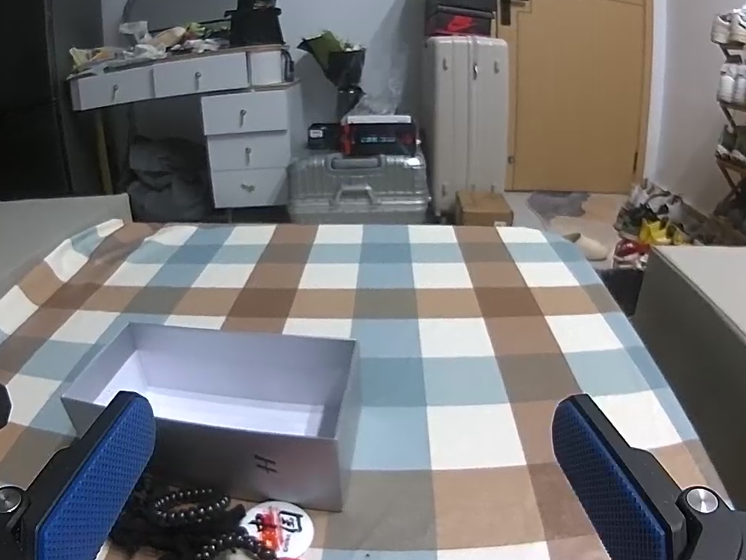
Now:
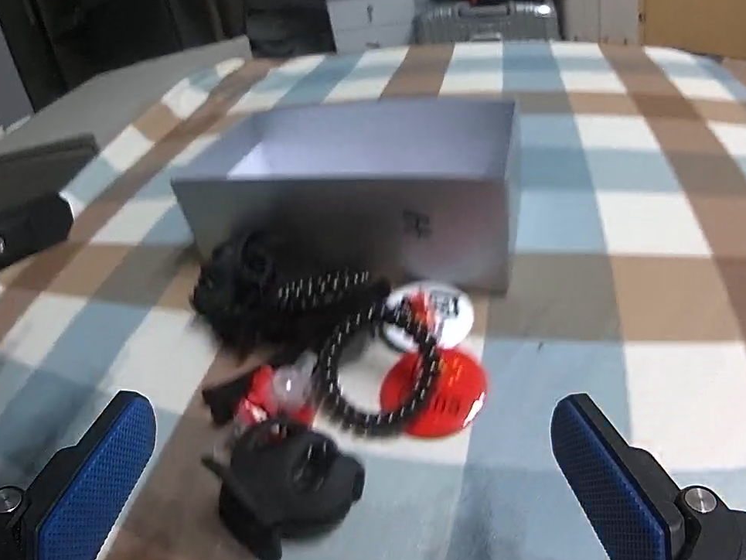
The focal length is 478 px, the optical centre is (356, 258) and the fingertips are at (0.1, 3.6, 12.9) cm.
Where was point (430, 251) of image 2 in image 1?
[277, 481]
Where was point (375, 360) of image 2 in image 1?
out of view
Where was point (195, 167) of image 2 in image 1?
[80, 386]
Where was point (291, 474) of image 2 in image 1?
out of view
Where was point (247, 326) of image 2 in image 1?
[134, 538]
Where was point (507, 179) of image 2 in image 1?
[340, 426]
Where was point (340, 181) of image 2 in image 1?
[204, 427]
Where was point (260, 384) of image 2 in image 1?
out of view
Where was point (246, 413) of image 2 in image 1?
out of view
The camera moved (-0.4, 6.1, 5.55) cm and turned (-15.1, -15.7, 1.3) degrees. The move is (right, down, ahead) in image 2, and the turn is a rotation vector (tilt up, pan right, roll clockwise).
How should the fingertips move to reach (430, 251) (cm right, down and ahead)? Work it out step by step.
In image 1: (277, 481)
Lens distortion: too large to triangulate
Depth by eye ≈ 22.1 cm
Right of the camera = (x − centre x) × depth ÷ focal length = (430 − 356) × 22.1 ÷ 478 = 3.4 cm
Down from the camera = (y − centre y) × depth ÷ focal length = (251 − 258) × 22.1 ÷ 478 = -0.3 cm
Offset = (right, down, depth) − fingertips = (3.4, -0.3, 22.1) − (0.1, 3.6, 12.9) = (3.3, -3.9, 9.2) cm
If I closed now, would that point be between the fingertips? no
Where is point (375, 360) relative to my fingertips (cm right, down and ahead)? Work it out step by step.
In image 1: out of view, so can't triangulate
Depth by eye ≈ 20.8 cm
Right of the camera = (x − centre x) × depth ÷ focal length = (375 − 356) × 20.8 ÷ 478 = 0.8 cm
Down from the camera = (y − centre y) × depth ÷ focal length = (360 − 258) × 20.8 ÷ 478 = 4.4 cm
Offset = (right, down, depth) − fingertips = (0.8, 4.4, 20.8) − (0.1, 3.6, 12.9) = (0.7, 0.8, 7.9) cm
If I closed now, would that point be between the fingertips? no
